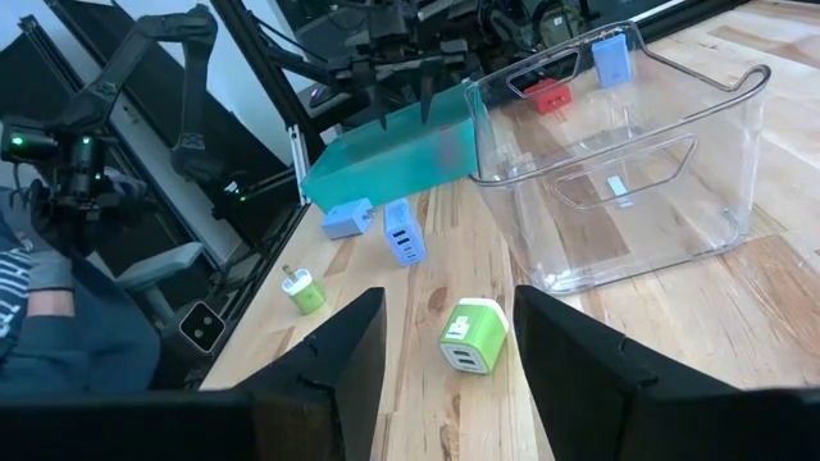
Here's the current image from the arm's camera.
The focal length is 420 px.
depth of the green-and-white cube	10.3 inches.
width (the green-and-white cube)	1.6 inches.
